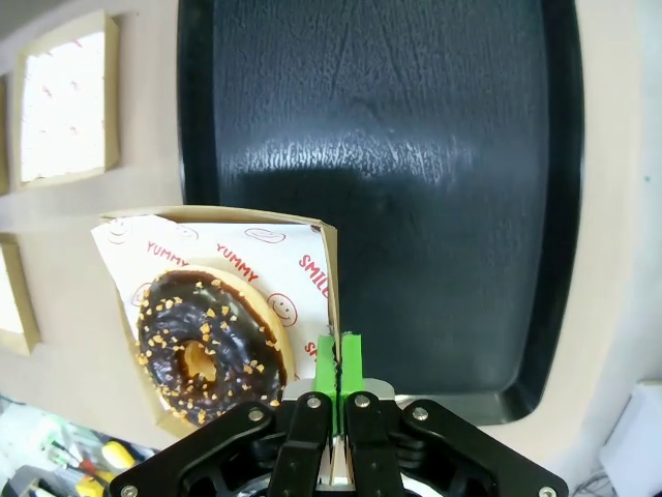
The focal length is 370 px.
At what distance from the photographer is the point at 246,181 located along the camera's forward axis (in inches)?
10.68

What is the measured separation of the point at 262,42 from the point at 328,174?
0.111m

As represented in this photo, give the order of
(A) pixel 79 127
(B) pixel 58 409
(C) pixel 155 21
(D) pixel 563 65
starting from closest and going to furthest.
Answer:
(D) pixel 563 65, (C) pixel 155 21, (A) pixel 79 127, (B) pixel 58 409

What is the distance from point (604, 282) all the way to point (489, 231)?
0.126m

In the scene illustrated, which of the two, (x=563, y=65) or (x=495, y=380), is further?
(x=495, y=380)

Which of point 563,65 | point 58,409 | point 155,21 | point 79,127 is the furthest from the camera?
point 58,409

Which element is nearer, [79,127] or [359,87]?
[359,87]

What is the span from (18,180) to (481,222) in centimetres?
42.9

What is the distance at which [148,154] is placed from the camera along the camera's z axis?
0.280m

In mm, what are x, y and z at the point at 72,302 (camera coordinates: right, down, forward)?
(-282, 51, 338)

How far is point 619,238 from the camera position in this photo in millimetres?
252

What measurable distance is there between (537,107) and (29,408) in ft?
3.251

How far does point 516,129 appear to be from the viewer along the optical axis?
0.778 ft

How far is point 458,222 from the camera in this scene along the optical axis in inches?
10.31

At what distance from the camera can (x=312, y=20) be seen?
9.13 inches

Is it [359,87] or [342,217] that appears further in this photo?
[342,217]

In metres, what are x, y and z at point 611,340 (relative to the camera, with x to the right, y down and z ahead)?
(0.265, 0.079, 0.279)

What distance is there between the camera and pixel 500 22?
0.706ft

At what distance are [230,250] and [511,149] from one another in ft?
0.679

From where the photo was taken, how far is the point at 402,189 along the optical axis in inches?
10.24

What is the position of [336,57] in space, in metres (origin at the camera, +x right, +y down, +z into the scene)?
(0.003, -0.139, 0.238)

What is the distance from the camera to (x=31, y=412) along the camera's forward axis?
0.578 m

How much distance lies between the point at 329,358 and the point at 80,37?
35.9cm
